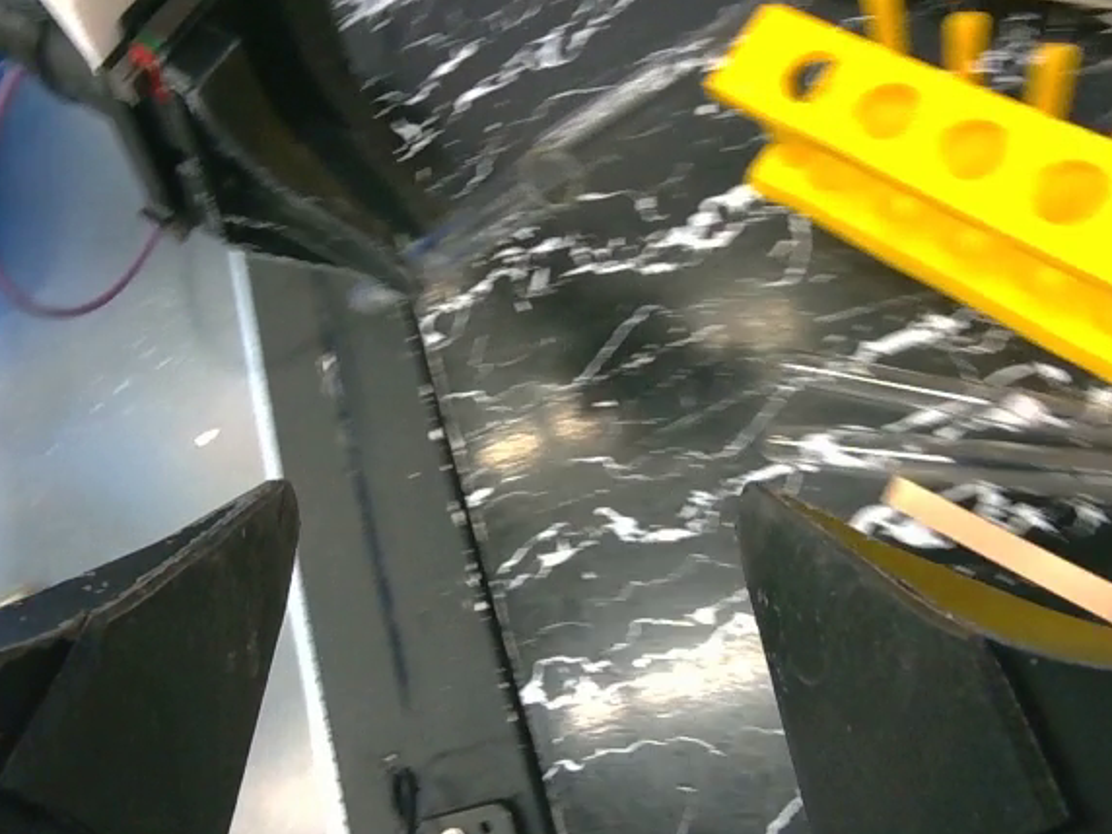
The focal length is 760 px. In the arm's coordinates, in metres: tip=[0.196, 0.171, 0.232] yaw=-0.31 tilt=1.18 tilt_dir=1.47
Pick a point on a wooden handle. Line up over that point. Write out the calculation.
Wooden handle: at (1004, 553)
Going straight down, the gripper lands at: (742, 556)
Error right in the picture: about 0.102 m
Error up in the picture: about -0.003 m
Picture right, in the arm's axes = (cos(yaw), sin(yaw)) = (cos(-0.31), sin(-0.31)) = (0.952, -0.305)
Picture up, in the arm's axes = (-sin(yaw), cos(yaw)) = (0.305, 0.952)
Move = error right * picture right + error up * picture up = 0.102 * (0.952, -0.305) + (-0.003) * (0.305, 0.952) = (0.096, -0.034) m
New position = tip + move = (0.196, 0.171) + (0.096, -0.034) = (0.292, 0.137) m
Length of the move = sqrt(0.096^2 + (-0.034)^2) = 0.102 m
Lined up before moving (within 0.02 m)? 0.102 >= 0.02, so no
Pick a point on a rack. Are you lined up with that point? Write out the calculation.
Rack: at (945, 140)
Going straight down, the gripper lands at: (742, 556)
Error right in the picture: about 0.096 m
Error up in the picture: about 0.129 m
Picture right, in the arm's axes = (cos(yaw), sin(yaw)) = (cos(-0.31), sin(-0.31)) = (0.952, -0.305)
Picture up, in the arm's axes = (-sin(yaw), cos(yaw)) = (0.305, 0.952)
Move = error right * picture right + error up * picture up = 0.096 * (0.952, -0.305) + 0.129 * (0.305, 0.952) = (0.131, 0.094) m
New position = tip + move = (0.196, 0.171) + (0.131, 0.094) = (0.327, 0.265) m
Length of the move = sqrt(0.131^2 + 0.094^2) = 0.161 m
Lined up (within 0.02 m)? 0.161 >= 0.02, so no
